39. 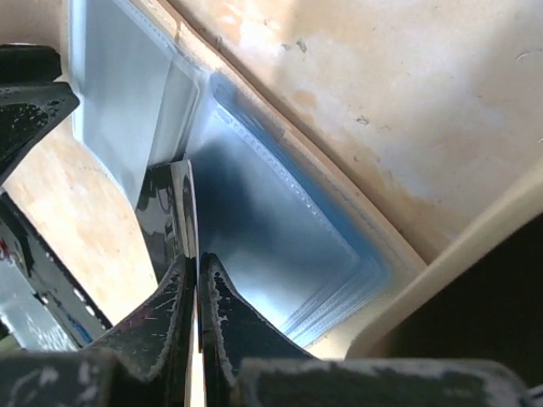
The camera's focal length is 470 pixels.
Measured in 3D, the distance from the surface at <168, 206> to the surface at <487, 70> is 0.10 m.
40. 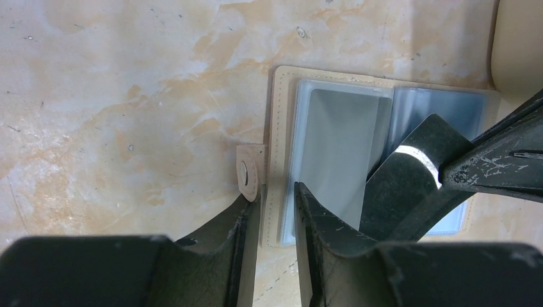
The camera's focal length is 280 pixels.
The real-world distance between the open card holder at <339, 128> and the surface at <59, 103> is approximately 0.14 m.
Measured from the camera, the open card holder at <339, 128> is 0.16 m away.
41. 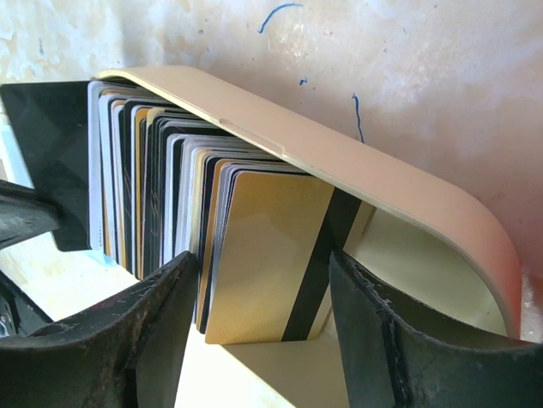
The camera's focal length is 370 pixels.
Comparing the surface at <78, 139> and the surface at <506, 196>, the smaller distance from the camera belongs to the surface at <506, 196>.
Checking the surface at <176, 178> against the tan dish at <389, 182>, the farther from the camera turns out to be the surface at <176, 178>.
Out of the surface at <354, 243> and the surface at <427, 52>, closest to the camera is the surface at <427, 52>.
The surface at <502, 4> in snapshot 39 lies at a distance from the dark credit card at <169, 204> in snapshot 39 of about 0.11 m.
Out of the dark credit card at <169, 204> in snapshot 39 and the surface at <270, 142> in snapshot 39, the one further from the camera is the dark credit card at <169, 204> in snapshot 39.
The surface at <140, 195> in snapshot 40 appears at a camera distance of 0.14 m.
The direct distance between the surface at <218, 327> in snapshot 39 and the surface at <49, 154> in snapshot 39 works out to 0.22 m.
